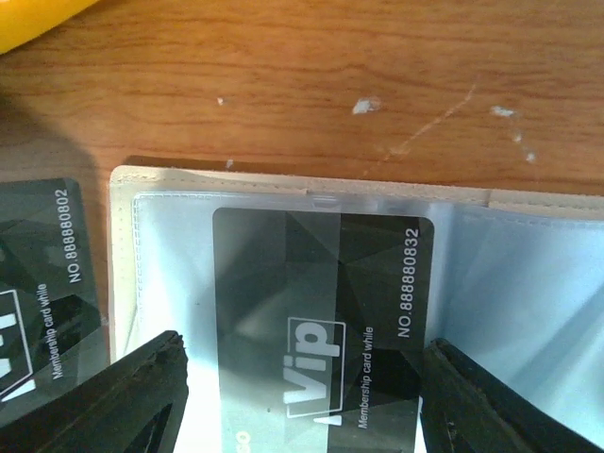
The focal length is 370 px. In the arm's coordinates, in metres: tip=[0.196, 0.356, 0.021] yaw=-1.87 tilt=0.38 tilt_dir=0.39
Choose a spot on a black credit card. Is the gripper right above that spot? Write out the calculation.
Black credit card: pixel (322, 292)
Spot straight below the gripper: (309, 347)
Offset right in the image ≈ 0.004 m
Offset up in the image ≈ 0.015 m
Image right, in the arm's axes = (cos(yaw), sin(yaw)) = (cos(-1.87), sin(-1.87)) = (-0.295, -0.956)
Image up, in the arm's axes = (-sin(yaw), cos(yaw)) = (0.956, -0.295)
Move = offset right × image right + offset up × image up = 0.004 × (-0.295, -0.956) + 0.015 × (0.956, -0.295) = (0.013, -0.008) m
New position = tip + move = (0.196, 0.356) + (0.013, -0.008) = (0.209, 0.348) m
Distance to move = √(0.013² + (-0.008)²) = 0.015 m
Lined up (within 0.02 m)? 0.015 < 0.02, so yes
